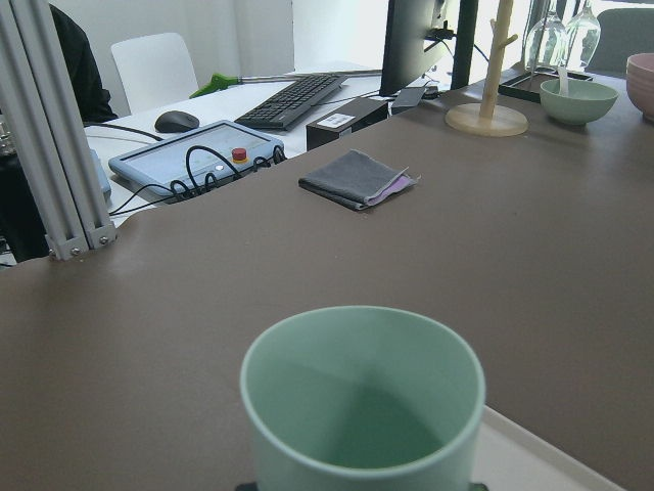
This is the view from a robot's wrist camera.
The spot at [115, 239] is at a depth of 56.3 centimeters.
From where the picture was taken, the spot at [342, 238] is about 56.7 centimeters away.
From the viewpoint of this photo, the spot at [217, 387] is 38.6 centimeters away.
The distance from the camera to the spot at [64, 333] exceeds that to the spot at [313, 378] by 27.1 centimeters.
